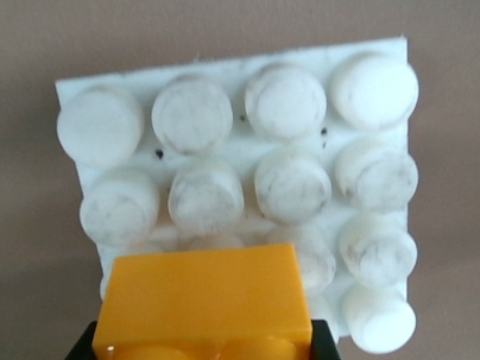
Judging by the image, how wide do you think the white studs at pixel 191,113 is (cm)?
around 2.6 cm
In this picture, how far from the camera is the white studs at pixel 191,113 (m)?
around 0.145 m
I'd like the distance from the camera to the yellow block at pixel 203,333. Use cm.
around 13.0 cm
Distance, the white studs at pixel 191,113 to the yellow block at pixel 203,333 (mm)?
around 66 mm
